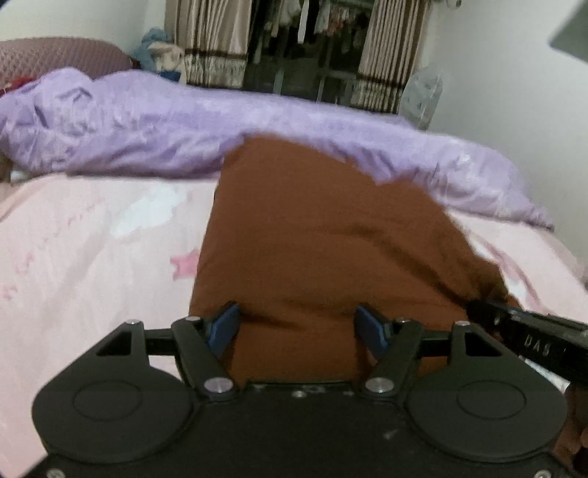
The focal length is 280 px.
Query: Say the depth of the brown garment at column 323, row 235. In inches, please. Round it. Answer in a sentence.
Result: Its depth is about 8 inches.
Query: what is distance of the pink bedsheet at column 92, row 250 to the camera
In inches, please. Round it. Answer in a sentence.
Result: That's 11 inches.
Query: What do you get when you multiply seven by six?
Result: Forty-two
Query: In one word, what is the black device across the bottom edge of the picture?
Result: Gripper
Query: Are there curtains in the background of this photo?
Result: Yes, there are
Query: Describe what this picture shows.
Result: A black gripper is at a brown piece of fabric above a bed with a pale pink sheet and a rumpled purple cover, with a curtained window and hanging clothes behind.
